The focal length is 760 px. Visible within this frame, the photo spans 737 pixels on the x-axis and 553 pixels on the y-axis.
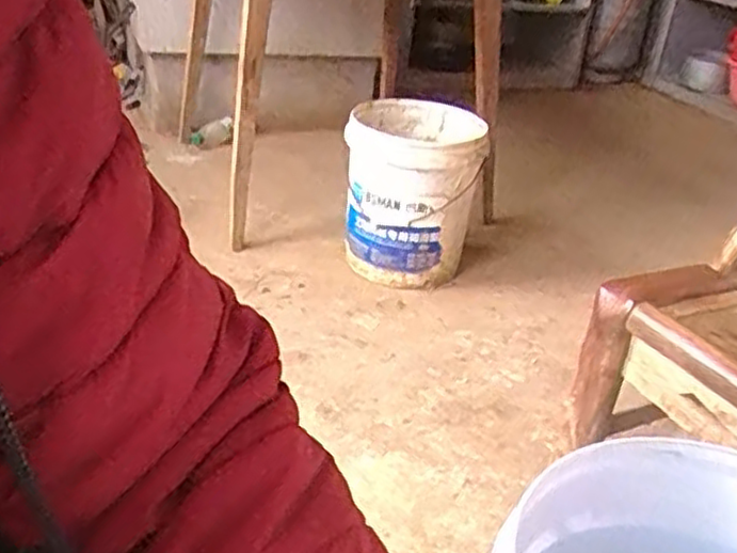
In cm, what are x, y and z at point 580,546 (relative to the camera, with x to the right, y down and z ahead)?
(19.9, 25.2, 70.8)

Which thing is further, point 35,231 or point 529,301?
point 529,301

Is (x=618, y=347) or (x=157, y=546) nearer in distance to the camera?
(x=157, y=546)

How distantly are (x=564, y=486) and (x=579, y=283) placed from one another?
1.030 m

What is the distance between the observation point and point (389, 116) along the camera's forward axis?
154.3cm

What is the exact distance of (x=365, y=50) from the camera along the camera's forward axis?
6.590 ft

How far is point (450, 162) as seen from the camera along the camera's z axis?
1.324m

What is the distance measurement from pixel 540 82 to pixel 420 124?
4.587ft

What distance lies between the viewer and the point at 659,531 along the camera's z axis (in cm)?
64.2

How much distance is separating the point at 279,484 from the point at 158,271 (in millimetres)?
90

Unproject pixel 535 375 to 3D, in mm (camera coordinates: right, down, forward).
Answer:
(274, 161, 1235)

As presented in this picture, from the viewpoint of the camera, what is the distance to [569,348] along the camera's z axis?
1328mm

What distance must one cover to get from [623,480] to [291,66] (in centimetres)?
178.9

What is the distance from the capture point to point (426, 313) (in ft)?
4.599

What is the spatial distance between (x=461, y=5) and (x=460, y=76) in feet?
0.861

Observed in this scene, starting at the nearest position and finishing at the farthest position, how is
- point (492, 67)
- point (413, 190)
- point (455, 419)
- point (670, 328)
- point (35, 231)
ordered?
point (35, 231) < point (670, 328) < point (455, 419) < point (413, 190) < point (492, 67)

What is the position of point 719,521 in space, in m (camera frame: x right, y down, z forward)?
(0.277, 0.193, 0.595)

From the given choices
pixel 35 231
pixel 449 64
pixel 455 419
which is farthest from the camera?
pixel 449 64

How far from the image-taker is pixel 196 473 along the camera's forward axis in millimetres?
277

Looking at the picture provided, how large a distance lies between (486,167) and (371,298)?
1.369ft

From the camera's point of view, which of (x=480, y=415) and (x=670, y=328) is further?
(x=480, y=415)

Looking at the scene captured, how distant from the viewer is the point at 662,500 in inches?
23.95

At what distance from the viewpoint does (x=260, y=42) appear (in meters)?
1.417
